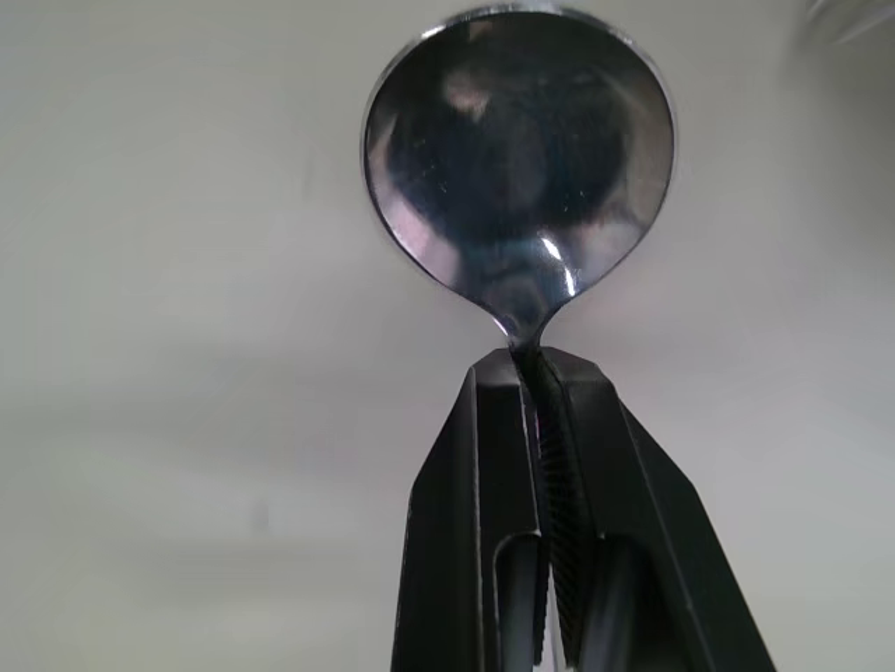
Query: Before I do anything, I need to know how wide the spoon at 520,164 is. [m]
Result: 0.045m.
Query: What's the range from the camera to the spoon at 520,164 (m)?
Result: 0.087m.
